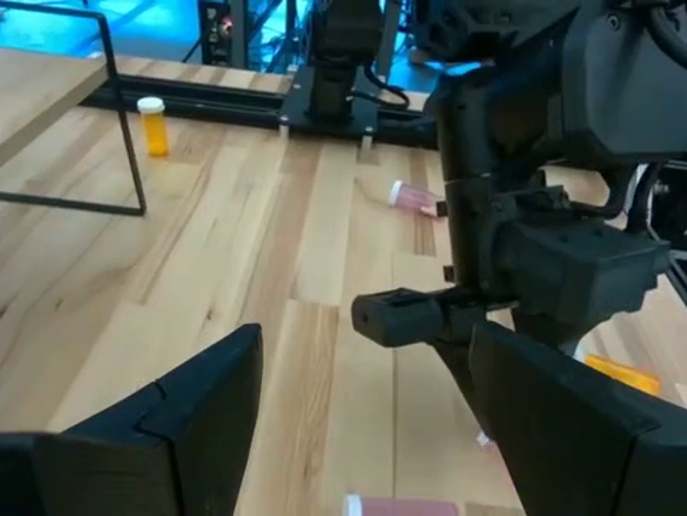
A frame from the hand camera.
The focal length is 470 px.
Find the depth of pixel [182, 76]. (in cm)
approximately 69.3 cm

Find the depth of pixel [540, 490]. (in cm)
approximately 7.9 cm

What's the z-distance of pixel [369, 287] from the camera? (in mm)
approximately 409 mm

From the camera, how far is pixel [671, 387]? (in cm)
approximately 36.6 cm

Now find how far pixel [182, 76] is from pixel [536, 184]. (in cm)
approximately 61.1 cm

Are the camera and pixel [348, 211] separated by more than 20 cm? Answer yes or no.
yes

